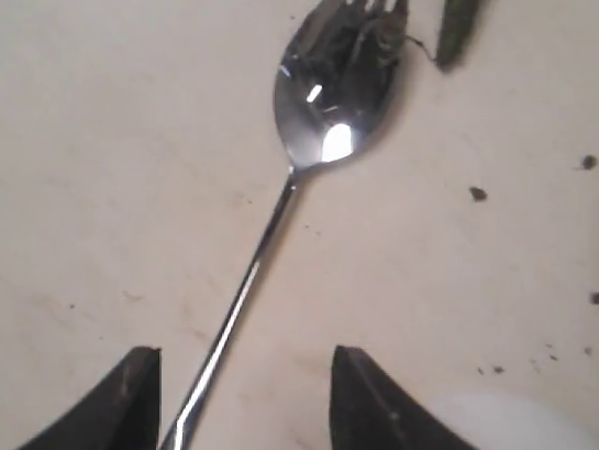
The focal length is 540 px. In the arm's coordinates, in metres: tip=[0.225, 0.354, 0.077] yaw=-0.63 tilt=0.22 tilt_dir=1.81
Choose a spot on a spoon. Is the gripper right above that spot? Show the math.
Spoon: at (263, 242)
Where the gripper would land: (283, 279)
Error right in the picture ≈ -0.008 m
Error up in the picture ≈ 0.013 m
Picture right, in the arm's axes = (cos(yaw), sin(yaw)) = (cos(-0.63), sin(-0.63)) = (0.808, -0.589)
Picture up, in the arm's axes = (-sin(yaw), cos(yaw)) = (0.589, 0.808)
Move = error right × picture right + error up × picture up = -0.008 × (0.808, -0.589) + 0.013 × (0.589, 0.808) = (0.001, 0.015) m
New position = tip + move = (0.225, 0.354) + (0.001, 0.015) = (0.226, 0.369) m
Distance to move = √(0.001² + 0.015²) = 0.015 m
Lined up (within 0.02 m)? 0.015 < 0.02, so yes
